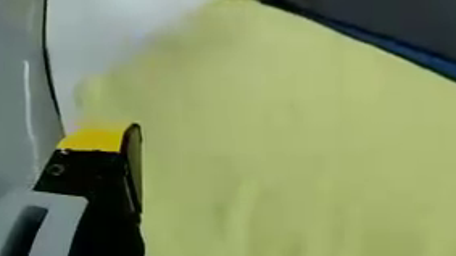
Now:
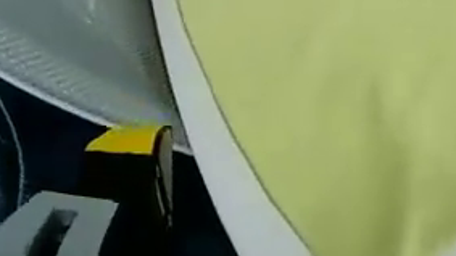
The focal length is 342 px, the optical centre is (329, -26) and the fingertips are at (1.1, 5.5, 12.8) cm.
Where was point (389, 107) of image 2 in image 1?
out of view
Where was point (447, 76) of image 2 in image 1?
[360, 229]
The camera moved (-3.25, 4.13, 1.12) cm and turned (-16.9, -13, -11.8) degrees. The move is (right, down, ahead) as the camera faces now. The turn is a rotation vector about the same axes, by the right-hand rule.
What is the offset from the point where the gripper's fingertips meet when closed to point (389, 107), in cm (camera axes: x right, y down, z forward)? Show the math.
Match in image 1: out of view, so can't triangulate
Depth by eye ~ 16.5 cm
Right of the camera ~ 3.0 cm
Down from the camera ~ 6.8 cm
From the fingertips = (right, down, depth) - fingertips = (3.0, 6.8, 16.5) - (1.1, 5.5, 12.8) = (1.9, 1.3, 3.7) cm
Between the fingers? no
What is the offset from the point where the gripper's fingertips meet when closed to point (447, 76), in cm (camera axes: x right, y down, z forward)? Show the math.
Match in image 1: (360, 229)
Lens distortion: too large to triangulate
Depth by eye ~ 17.3 cm
Right of the camera ~ 6.4 cm
Down from the camera ~ 5.5 cm
From the fingertips = (right, down, depth) - fingertips = (6.4, 5.5, 17.3) - (1.1, 5.5, 12.8) = (5.3, 0.0, 4.5) cm
Between the fingers? no
